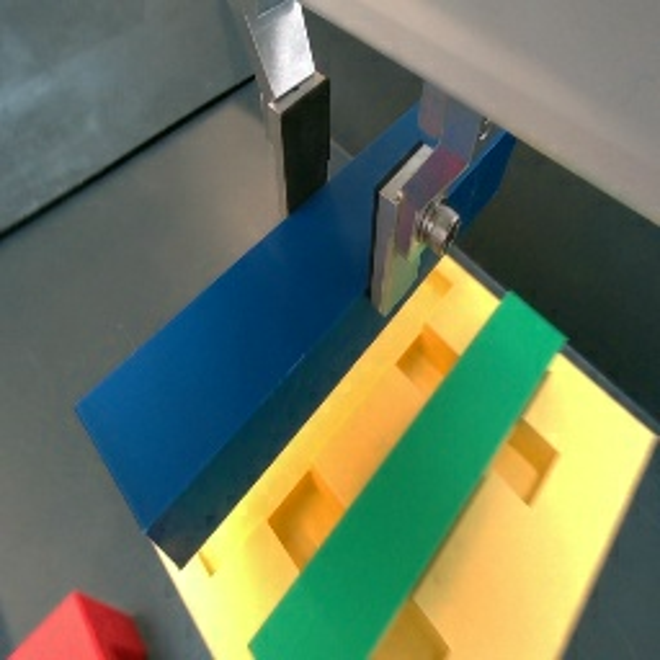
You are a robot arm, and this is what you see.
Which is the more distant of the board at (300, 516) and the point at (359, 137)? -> point at (359, 137)
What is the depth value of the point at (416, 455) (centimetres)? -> 19.5
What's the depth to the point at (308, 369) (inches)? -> 5.2
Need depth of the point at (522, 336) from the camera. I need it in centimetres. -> 22.5
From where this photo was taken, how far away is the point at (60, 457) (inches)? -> 11.0
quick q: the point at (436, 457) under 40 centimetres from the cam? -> yes
